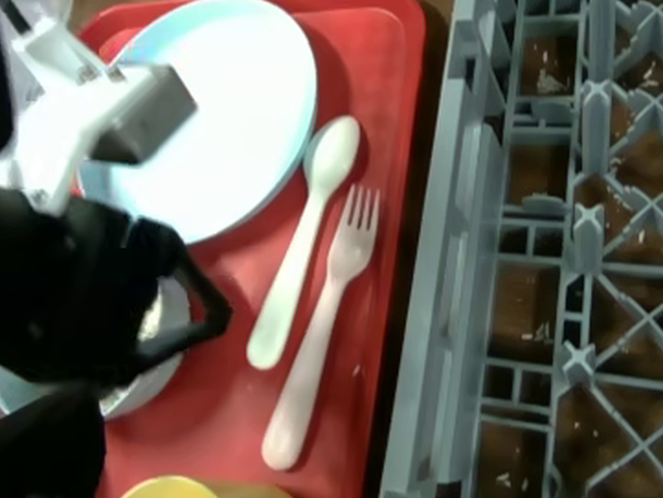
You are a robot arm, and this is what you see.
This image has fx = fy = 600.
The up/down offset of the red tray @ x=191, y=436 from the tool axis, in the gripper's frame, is 19.0 cm down.
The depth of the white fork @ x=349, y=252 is 33.5 cm.
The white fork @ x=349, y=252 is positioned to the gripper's left.
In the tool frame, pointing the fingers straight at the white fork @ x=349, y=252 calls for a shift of 2.3 cm to the left and 9.8 cm down.
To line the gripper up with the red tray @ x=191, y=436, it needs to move 11.1 cm to the left.
